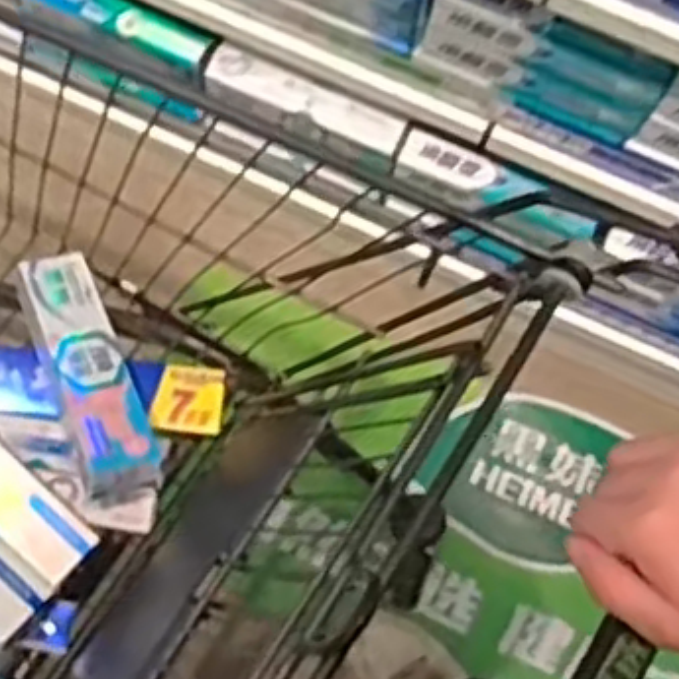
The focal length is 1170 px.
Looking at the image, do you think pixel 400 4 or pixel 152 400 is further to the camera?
pixel 400 4

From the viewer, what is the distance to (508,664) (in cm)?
142.8

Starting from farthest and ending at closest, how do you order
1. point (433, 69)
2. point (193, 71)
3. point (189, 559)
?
point (193, 71) > point (433, 69) > point (189, 559)

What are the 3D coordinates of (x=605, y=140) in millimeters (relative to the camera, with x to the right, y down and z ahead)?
(266, -200, 1189)

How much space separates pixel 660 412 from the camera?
1451 millimetres

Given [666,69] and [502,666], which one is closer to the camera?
[666,69]

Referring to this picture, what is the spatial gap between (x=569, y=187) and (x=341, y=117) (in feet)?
0.85

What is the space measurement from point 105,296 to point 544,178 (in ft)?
1.62

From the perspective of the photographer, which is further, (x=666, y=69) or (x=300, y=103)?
(x=300, y=103)

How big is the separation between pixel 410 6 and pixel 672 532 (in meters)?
0.75

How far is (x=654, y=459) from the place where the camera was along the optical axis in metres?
0.53

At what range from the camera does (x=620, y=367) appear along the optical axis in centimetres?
144.3

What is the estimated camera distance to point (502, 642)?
1.43 m

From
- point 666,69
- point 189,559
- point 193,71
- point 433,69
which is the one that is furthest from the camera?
point 193,71

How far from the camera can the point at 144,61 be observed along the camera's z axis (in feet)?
4.38

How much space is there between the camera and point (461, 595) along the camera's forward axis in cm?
144.5

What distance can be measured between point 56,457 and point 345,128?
53.3cm

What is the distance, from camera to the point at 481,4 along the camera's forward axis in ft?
3.56

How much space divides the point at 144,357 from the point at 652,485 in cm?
63.4

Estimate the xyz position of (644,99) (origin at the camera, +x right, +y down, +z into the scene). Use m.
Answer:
(0.287, -0.227, 1.117)

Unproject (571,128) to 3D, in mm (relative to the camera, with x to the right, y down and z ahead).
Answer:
(234, -213, 1193)

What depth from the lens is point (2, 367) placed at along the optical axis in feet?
3.29

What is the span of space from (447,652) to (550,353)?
38.9cm
